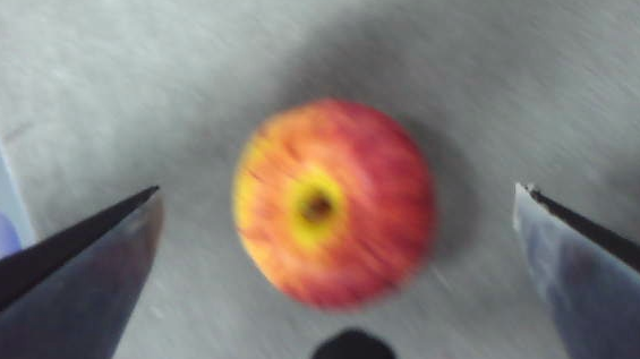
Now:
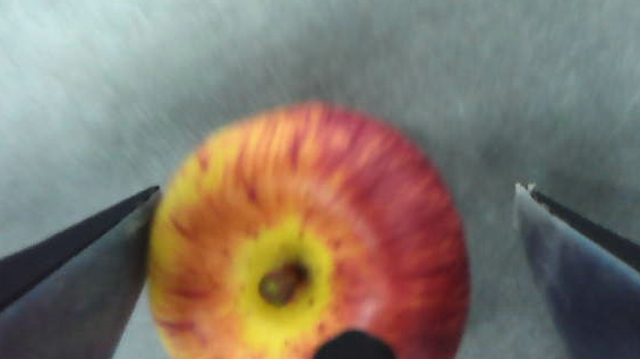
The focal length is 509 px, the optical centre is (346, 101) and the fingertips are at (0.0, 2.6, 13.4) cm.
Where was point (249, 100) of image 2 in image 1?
[296, 100]
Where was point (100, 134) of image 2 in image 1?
[193, 127]
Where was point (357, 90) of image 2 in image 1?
[373, 92]
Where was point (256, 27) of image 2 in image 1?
[298, 46]
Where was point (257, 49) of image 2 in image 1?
[299, 62]
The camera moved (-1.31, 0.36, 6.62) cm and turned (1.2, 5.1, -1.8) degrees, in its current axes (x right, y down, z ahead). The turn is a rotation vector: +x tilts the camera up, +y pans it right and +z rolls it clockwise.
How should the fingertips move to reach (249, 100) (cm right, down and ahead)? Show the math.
In image 1: (296, 100)
Lens distortion: small
Corrected for the turn = (296, 100) rotated by (-1.2, -5.1, 1.8) degrees = (250, 108)
Disparity in y = 108 - 100 = 8 px, too small to triangulate
Estimated depth: about 17.3 cm
Right of the camera = (x - centre x) * depth / focal length = (249 - 346) * 17.3 / 509 = -3.3 cm
Down from the camera = (y - centre y) * depth / focal length = (100 - 101) * 17.3 / 509 = 0.0 cm
From the fingertips = (right, down, depth) - fingertips = (-3.3, 0.0, 17.3) - (0.0, 2.6, 13.4) = (-3.3, -2.6, 3.9) cm
Would closing now pinch that exact spot? no
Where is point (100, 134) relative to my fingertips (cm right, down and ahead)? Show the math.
In image 1: (193, 127)
Lens distortion: small
Corrected for the turn = (193, 127) rotated by (-1.2, -5.1, 1.8) degrees = (141, 133)
Disparity in x = 141 - 100 = 41 px
Pixels from centre = 141 - 346 = -205 px
Depth = (focal length * move right - pixels from centre * move ahead) / disparity = (509 * (-1.31) - (-205) * 6.62) / 41 = (-666.79 - (-1357.1)) / 41 = 690.31 / 41 = 16.8 cm
Right of the camera = (x - centre x) * depth / focal length = (100 - 346) * 16.8 / 509 = -8.1 cm
Down from the camera = (y - centre y) * depth / focal length = (134 - 101) * 16.8 / 509 = 1.1 cm
From the fingertips = (right, down, depth) - fingertips = (-8.1, 1.1, 16.8) - (0.0, 2.6, 13.4) = (-8.1, -1.5, 3.4) cm
Would closing now pinch that exact spot? no
